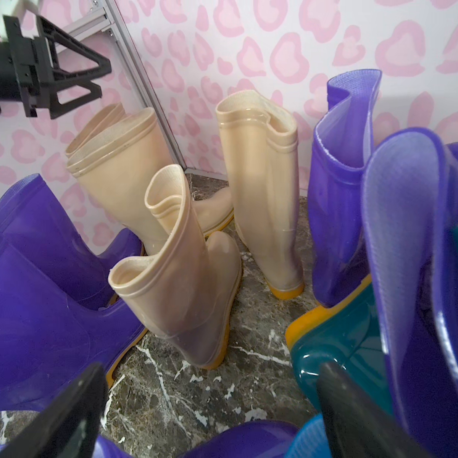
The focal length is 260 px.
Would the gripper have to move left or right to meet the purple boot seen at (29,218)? left
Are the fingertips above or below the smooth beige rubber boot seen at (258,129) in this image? below
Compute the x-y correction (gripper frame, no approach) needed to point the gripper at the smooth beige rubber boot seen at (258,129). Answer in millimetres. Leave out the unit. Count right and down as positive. (+57, -51)
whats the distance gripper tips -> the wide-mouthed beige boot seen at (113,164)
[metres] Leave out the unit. 0.326
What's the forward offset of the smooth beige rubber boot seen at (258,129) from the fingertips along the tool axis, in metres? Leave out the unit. 0.262
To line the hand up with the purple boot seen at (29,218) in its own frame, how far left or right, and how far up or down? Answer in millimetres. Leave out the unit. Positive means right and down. (-270, +68)
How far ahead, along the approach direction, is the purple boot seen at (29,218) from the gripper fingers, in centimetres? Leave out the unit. 28.5
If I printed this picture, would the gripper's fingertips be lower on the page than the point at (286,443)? no
